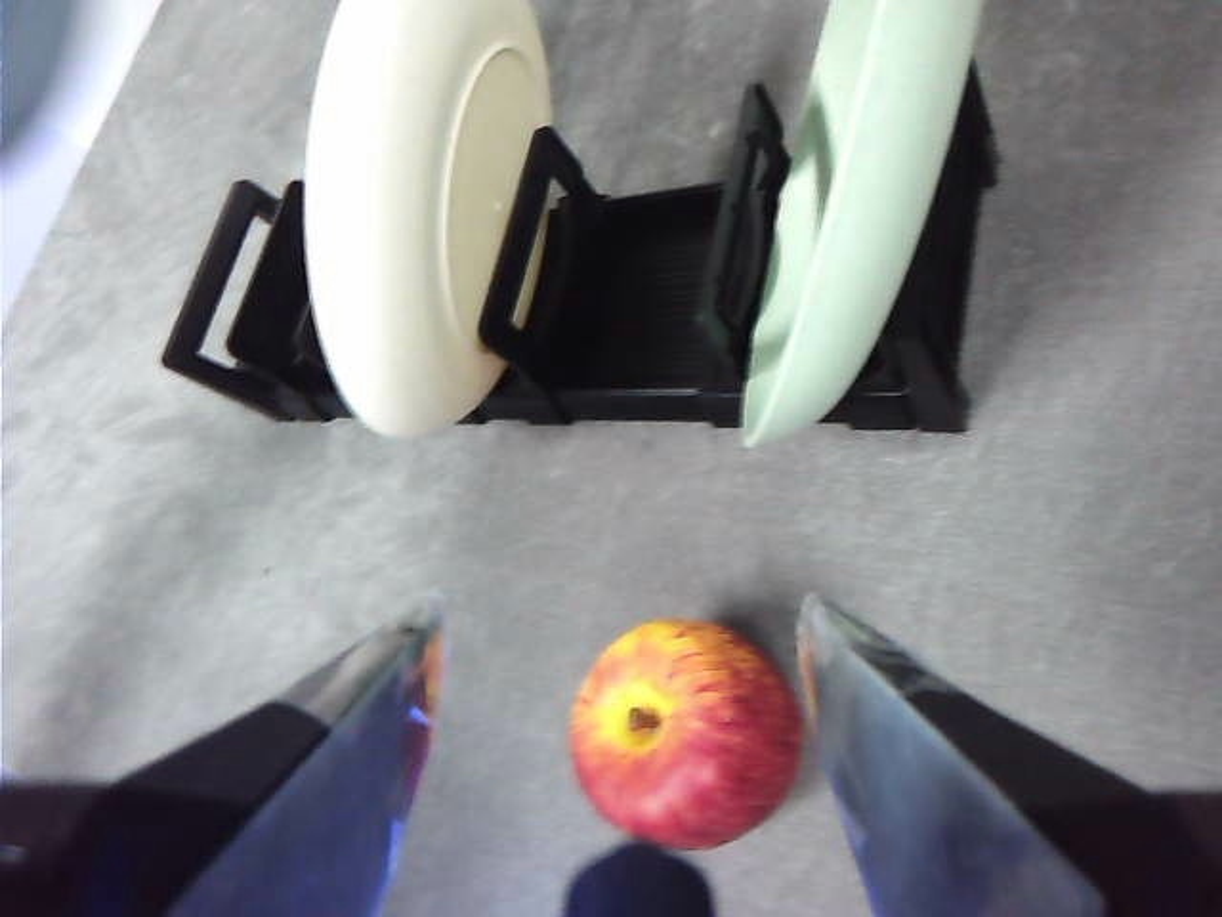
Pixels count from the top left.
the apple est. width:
2.9 inches
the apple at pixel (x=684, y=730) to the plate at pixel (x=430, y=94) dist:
8.5 inches
